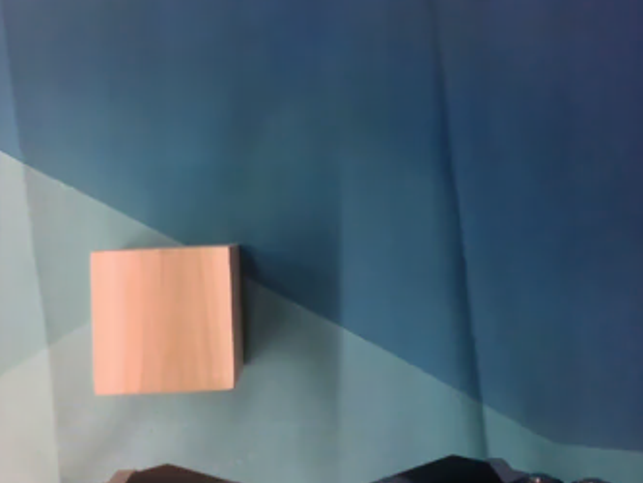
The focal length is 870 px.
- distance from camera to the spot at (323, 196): 0.420 m.
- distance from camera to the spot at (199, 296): 0.362 m.
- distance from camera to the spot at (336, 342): 0.420 m.
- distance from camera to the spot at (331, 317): 0.420 m.
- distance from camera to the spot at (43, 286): 0.418 m.
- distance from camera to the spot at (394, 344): 0.421 m.
